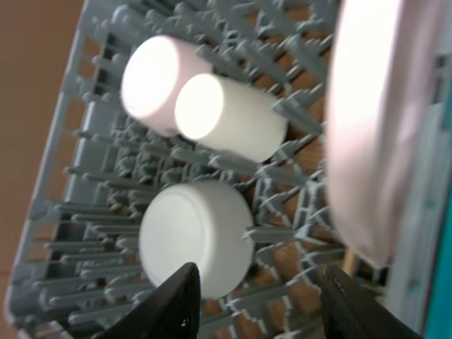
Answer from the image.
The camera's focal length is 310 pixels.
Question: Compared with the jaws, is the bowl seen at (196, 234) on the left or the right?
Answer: Left.

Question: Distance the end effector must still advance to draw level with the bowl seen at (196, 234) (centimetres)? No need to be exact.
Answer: 14 centimetres.

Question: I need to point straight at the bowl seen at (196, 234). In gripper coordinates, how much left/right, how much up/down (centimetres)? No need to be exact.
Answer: Left by 5 centimetres, down by 9 centimetres.

